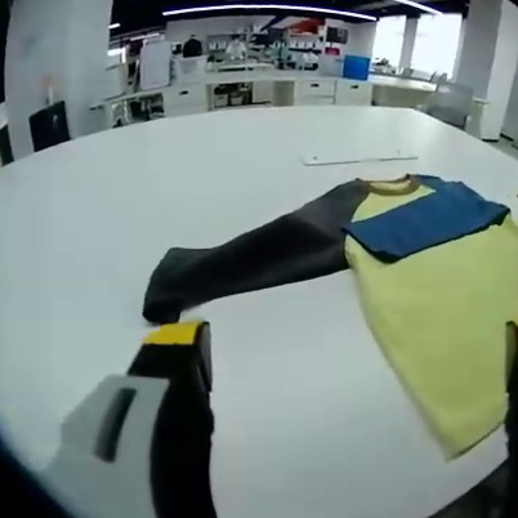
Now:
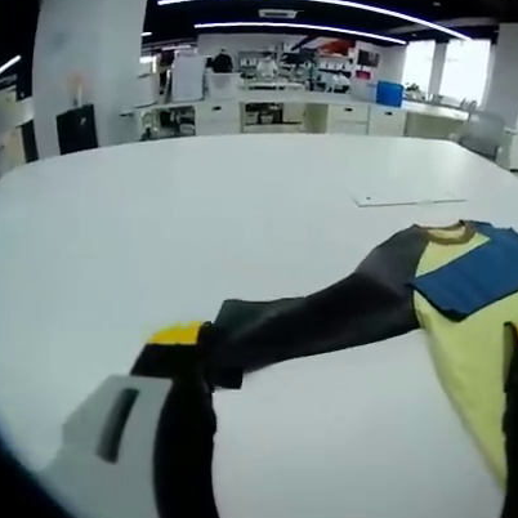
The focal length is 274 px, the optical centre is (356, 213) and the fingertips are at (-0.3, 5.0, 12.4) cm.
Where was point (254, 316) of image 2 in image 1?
[191, 259]
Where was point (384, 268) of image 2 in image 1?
[320, 216]
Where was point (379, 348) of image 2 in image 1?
[308, 286]
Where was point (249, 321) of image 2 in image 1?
[186, 263]
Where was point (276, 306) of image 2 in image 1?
[213, 249]
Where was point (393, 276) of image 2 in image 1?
[328, 222]
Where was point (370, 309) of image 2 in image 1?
[300, 250]
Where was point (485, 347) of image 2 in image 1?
[417, 288]
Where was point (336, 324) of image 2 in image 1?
[268, 263]
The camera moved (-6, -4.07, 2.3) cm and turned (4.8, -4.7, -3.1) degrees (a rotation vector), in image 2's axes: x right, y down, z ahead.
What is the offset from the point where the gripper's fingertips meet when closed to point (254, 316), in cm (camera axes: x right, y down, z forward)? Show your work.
In image 1: (191, 259)
Lens distortion: too large to triangulate
Depth by eye ≈ 24.6 cm
Right of the camera ≈ -10.2 cm
Down from the camera ≈ 10.2 cm
From the fingertips = (right, down, depth) - fingertips = (-10.2, 10.2, 24.6) - (-0.3, 5.0, 12.4) = (-9.9, 5.2, 12.2) cm
Between the fingers? no
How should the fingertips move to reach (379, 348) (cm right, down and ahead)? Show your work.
In image 1: (308, 286)
Lens distortion: too large to triangulate
Depth by eye ≈ 26.4 cm
Right of the camera ≈ 2.5 cm
Down from the camera ≈ 14.3 cm
From the fingertips = (right, down, depth) - fingertips = (2.5, 14.3, 26.4) - (-0.3, 5.0, 12.4) = (2.8, 9.3, 14.0) cm
Between the fingers? no
